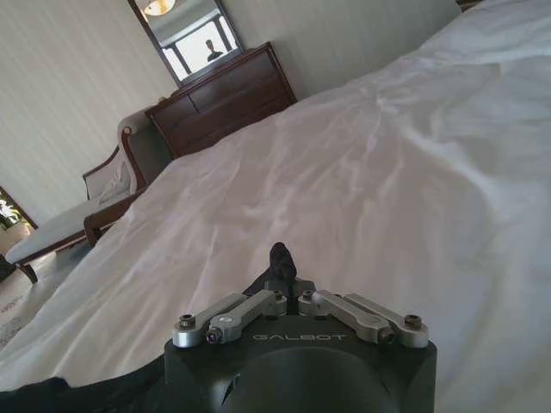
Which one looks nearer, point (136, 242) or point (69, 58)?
point (136, 242)

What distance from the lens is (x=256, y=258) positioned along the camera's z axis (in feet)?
1.53

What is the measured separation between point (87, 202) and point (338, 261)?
3505mm

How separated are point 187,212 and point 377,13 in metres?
2.81

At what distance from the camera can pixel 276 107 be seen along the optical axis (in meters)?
2.69

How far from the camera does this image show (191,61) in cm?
296.3

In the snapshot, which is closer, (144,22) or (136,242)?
(136,242)

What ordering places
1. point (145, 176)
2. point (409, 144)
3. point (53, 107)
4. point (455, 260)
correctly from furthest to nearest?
point (53, 107) → point (145, 176) → point (409, 144) → point (455, 260)

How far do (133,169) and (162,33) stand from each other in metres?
1.22

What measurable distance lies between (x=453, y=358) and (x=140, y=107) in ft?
11.14

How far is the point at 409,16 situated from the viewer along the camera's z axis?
2.77 m

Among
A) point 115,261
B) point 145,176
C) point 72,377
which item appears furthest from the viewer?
point 145,176

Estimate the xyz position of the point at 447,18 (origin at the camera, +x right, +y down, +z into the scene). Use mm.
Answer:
(1449, -1576, 2752)

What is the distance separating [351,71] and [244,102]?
1.04m

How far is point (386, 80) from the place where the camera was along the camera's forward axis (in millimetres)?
1037

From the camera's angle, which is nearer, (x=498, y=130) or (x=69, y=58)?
(x=498, y=130)

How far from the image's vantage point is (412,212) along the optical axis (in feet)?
1.30

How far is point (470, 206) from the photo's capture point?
0.36 meters

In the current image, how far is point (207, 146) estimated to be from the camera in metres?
2.85

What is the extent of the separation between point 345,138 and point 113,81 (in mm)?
3010

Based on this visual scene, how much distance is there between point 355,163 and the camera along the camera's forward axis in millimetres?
584

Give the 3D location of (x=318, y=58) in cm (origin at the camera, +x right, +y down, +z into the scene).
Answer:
(41.2, -132.7, 295.7)

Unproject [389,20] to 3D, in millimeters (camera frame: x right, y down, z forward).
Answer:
(987, -1582, 2791)
